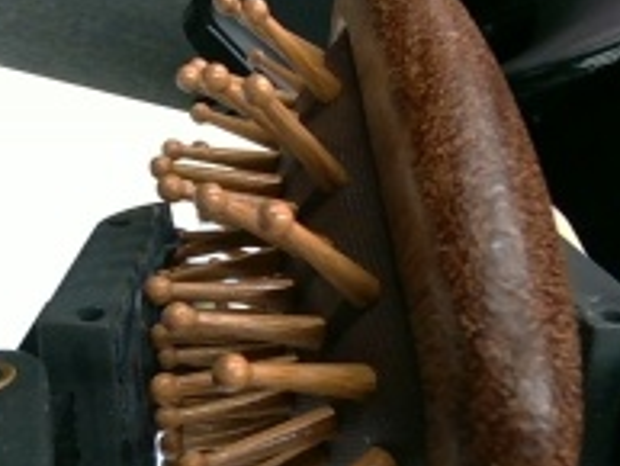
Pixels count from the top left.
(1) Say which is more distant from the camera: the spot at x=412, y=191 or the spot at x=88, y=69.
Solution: spot at x=88, y=69
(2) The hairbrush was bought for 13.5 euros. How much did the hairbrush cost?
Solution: The hairbrush cost 13.5 euros.
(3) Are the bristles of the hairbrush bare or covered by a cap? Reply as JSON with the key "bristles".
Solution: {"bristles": "bare"}
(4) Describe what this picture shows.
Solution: A close-up of a brown hairbrush with wooden, ball-tipped bristles, with dark gripper parts on either side of it.
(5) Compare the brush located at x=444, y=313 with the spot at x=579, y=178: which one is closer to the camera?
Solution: brush located at x=444, y=313
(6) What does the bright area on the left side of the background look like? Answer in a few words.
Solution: A plain white surface
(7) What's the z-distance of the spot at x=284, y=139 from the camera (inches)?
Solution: 3.6
